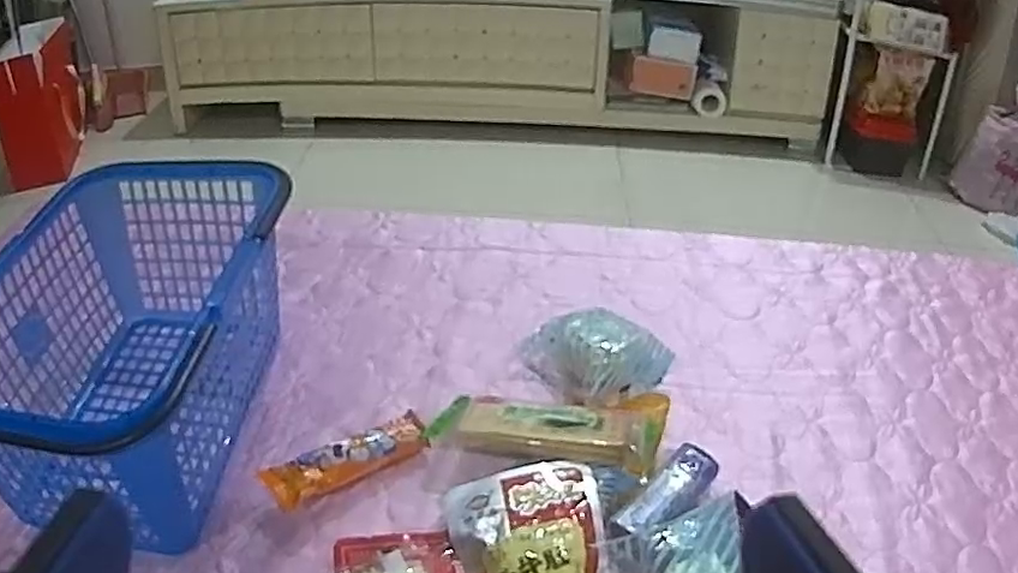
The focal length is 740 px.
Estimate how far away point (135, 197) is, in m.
0.51
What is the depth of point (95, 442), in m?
0.29
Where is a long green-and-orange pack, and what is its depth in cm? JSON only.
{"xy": [558, 428], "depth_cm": 41.8}
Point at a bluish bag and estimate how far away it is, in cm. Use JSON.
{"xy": [597, 353], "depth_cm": 46.0}
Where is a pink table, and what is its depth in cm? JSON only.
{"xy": [912, 383], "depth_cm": 46.6}
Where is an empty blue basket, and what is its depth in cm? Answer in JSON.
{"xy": [108, 347], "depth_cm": 52.6}
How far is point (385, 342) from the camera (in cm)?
53.3
